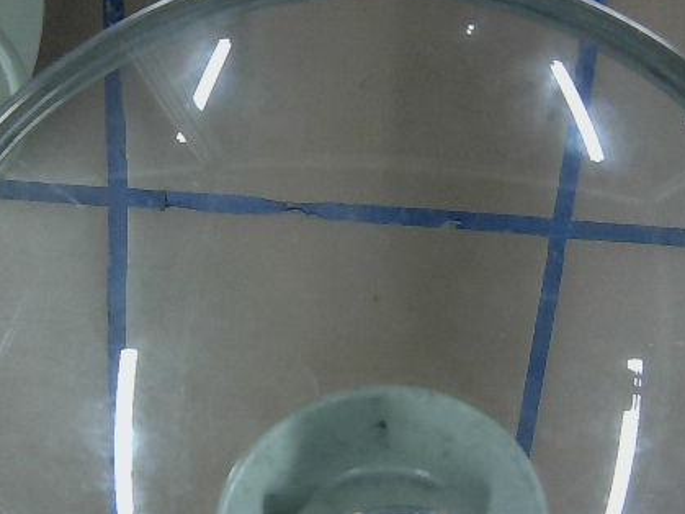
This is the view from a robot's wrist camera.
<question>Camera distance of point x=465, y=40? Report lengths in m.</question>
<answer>Somewhere near 0.385 m.</answer>
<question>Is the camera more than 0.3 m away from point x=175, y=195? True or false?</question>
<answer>true</answer>
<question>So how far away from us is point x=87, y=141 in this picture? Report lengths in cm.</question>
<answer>The camera is 38.3 cm from point x=87, y=141.</answer>
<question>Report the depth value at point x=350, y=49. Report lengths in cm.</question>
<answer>That's 38.3 cm.</answer>
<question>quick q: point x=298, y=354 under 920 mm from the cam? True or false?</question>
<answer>true</answer>
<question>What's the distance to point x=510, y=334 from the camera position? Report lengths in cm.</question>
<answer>Depth: 42.7 cm.</answer>
